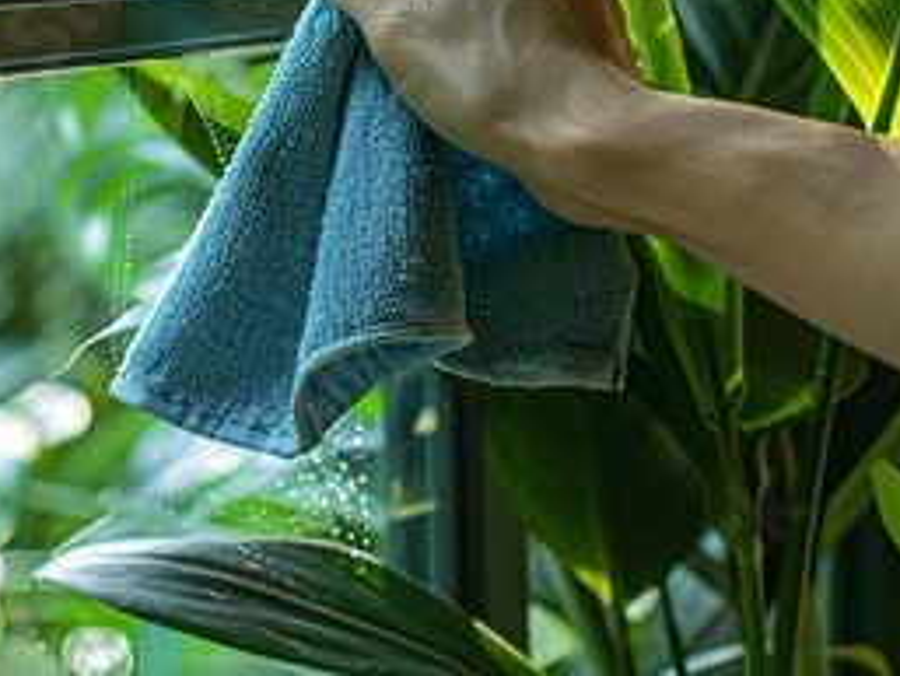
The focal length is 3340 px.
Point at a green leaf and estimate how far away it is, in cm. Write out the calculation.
Pixel: (597, 481)
Edge pixels: (481, 390), (681, 558)
Size in the image = √((681 - 481)² + (558 - 390)²) = 261 px
True size ≈ 9.7 cm
Distance = focal length × true size / size in the image = 3340 × 9.7 / 261 = 124.1 cm
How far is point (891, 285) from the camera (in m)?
0.998
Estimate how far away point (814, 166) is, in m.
1.024
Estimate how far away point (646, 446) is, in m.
1.244
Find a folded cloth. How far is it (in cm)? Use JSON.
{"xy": [372, 222], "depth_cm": 105.8}
